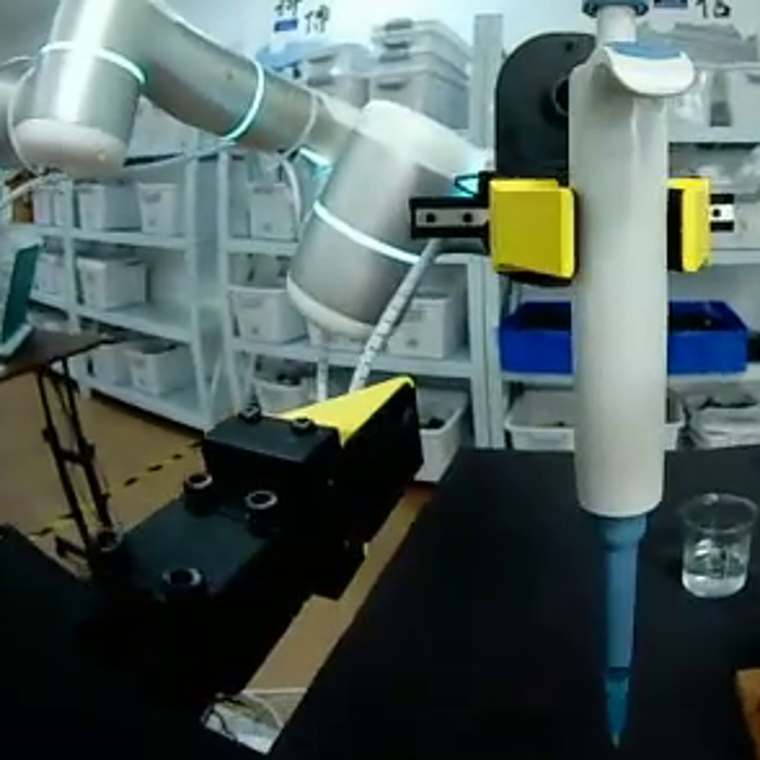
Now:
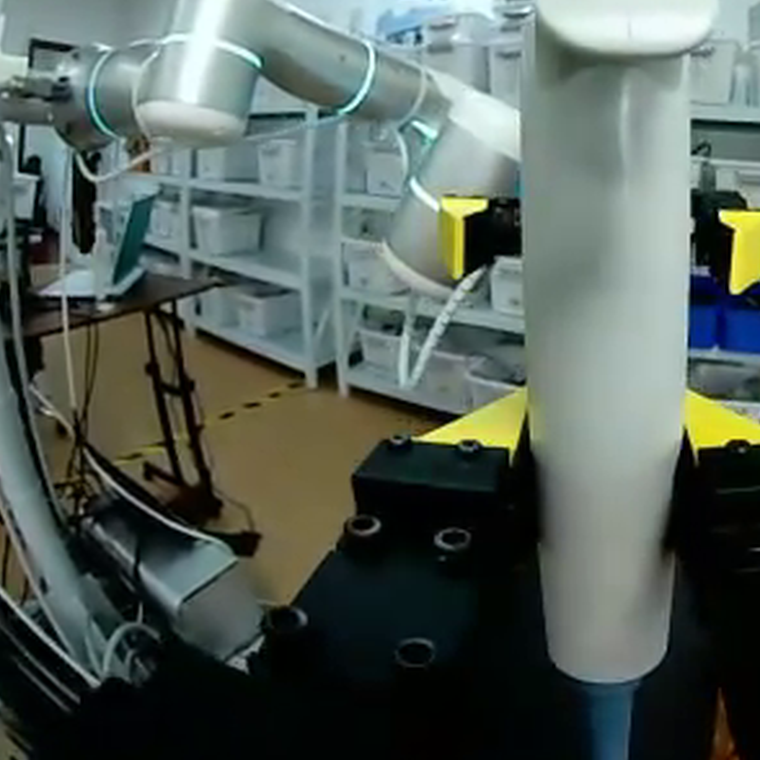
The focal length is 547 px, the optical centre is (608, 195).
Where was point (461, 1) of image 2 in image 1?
[339, 33]
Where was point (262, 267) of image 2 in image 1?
[150, 321]
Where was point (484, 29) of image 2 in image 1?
[364, 61]
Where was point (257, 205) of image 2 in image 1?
[141, 255]
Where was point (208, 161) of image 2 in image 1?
[89, 209]
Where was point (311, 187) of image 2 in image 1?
[194, 233]
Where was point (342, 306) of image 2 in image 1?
[235, 358]
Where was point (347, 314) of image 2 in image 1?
[241, 366]
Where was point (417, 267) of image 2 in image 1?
[331, 304]
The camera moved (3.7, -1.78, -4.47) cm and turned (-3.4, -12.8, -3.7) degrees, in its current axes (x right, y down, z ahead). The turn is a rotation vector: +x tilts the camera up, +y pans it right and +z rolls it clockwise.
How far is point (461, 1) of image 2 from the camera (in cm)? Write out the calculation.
In image 1: (339, 33)
Lens distortion: too large to triangulate
Depth ≈ 265.3 cm
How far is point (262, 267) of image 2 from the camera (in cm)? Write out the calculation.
In image 1: (150, 321)
Lens distortion: too large to triangulate
Depth ≈ 239.0 cm
